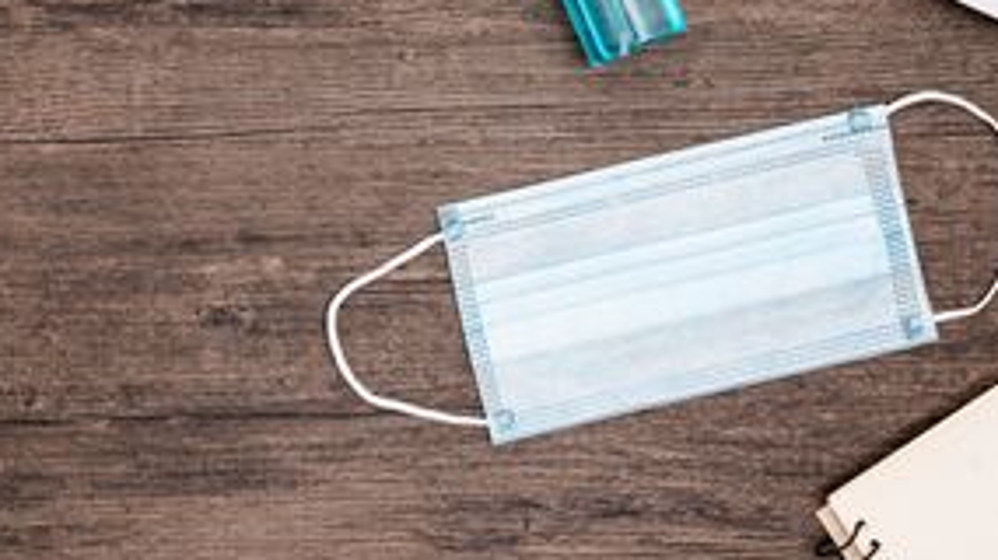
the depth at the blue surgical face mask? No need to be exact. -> 43 inches
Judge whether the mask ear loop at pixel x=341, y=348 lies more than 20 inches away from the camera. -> Yes
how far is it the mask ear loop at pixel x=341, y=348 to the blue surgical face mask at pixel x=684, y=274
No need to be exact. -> 5 inches
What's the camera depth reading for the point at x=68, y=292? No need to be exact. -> 43 inches
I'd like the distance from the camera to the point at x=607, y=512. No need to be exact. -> 43 inches
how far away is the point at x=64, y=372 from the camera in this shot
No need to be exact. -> 43 inches
